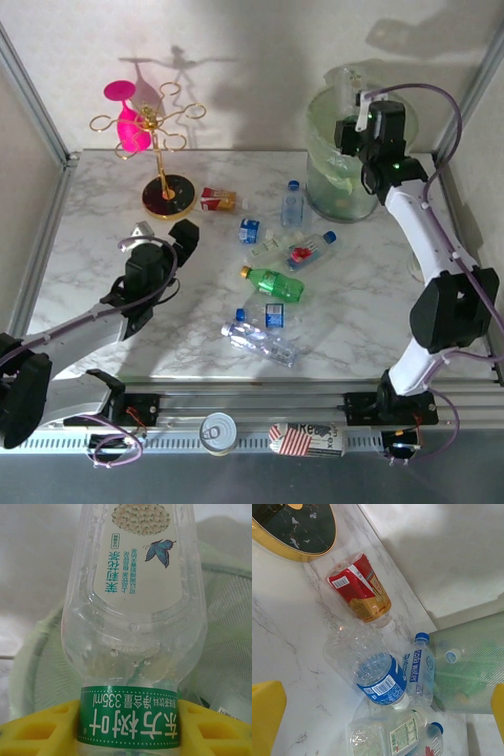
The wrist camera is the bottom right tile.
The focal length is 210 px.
Q1. From the wrist camera, does the red-label bottle seen at (360, 593) show up left or right of the gripper?
A1. left

Q2. gap between jaw tips and the blue-label bottle seen at (371, 672)? Use cm.
A2. 19.1 centimetres

